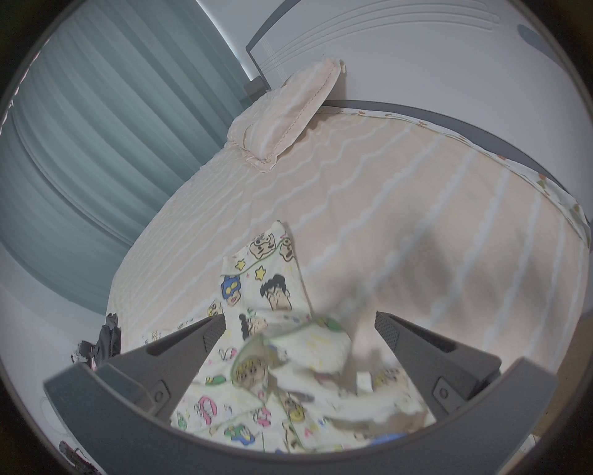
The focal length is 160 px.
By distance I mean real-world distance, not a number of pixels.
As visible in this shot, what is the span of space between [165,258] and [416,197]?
2.277 feet

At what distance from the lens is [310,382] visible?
0.11 m

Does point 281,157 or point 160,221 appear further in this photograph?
point 160,221

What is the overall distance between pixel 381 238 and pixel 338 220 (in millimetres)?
70

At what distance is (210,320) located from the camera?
0.08 meters

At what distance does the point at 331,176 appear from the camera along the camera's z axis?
298 mm

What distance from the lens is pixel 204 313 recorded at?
0.26 metres

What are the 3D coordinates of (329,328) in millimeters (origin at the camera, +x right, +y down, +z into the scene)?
(28, 75, 121)

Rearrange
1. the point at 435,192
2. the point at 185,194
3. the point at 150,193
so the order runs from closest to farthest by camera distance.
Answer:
the point at 435,192, the point at 185,194, the point at 150,193

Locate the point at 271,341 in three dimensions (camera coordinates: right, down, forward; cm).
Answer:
(-2.0, 8.5, 11.7)

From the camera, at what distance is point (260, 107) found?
639mm

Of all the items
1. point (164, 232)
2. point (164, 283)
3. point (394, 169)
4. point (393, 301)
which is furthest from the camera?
point (164, 232)

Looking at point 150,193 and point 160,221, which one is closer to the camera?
point 160,221

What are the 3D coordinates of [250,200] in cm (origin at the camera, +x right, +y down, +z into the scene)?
(-10.9, -9.2, 37.3)

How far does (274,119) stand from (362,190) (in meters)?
0.36

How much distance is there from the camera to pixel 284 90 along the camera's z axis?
405 millimetres

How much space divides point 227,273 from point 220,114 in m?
1.36

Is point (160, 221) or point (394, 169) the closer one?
point (394, 169)

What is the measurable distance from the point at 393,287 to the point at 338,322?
0.246 ft

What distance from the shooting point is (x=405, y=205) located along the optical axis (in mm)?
198

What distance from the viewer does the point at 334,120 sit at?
0.44 metres

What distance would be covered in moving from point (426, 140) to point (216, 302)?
20.27 inches

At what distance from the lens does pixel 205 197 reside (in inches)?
21.35
